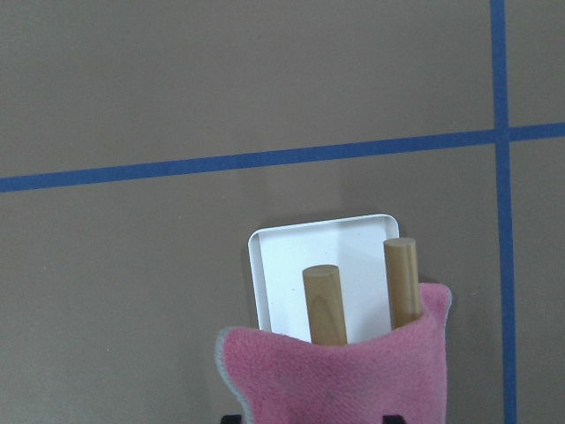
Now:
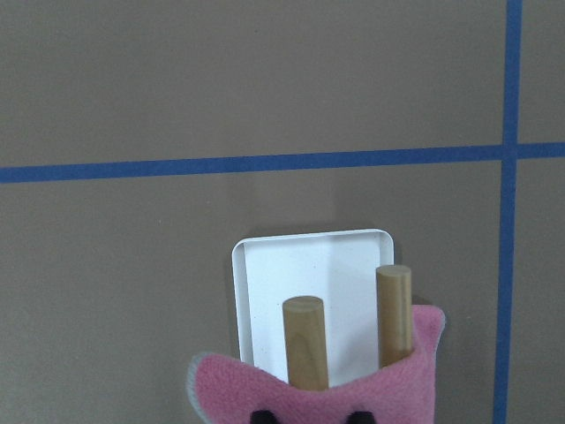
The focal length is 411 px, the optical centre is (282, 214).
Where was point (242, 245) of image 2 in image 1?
[257, 235]
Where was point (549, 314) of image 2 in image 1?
[550, 287]
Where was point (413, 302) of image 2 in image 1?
[420, 279]
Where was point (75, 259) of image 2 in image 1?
[102, 257]
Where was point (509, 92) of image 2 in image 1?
[498, 79]
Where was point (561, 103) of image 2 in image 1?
[547, 87]
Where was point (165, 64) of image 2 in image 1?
[178, 71]
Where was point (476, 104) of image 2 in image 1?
[468, 92]
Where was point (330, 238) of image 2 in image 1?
[339, 224]
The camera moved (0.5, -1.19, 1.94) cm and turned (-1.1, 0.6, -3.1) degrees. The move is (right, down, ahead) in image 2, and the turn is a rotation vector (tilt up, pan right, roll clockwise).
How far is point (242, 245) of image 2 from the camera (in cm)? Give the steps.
In image 1: (257, 235)
Lens distortion: small
Corrected for the turn = (257, 235) rotated by (1.1, -0.6, 3.1) degrees = (252, 226)
Disparity in y = 226 - 245 = -19 px
Pixels from centre = 226 - 214 = 12 px
Depth = (focal length * move down - pixels from centre * move ahead) / disparity = (411 * (-1.19) - 12 * 1.94) / (-19) = (-489.09 - 23.28) / (-19) = -512.37 / (-19) = 27.0 cm
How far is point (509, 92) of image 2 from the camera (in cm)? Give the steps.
In image 1: (498, 79)
Lens distortion: small
Corrected for the turn = (498, 79) rotated by (1.1, -0.6, 3.1) degrees = (501, 83)
Disparity in y = 83 - 92 = -9 px, too small to triangulate
Depth by eye ≈ 26.6 cm
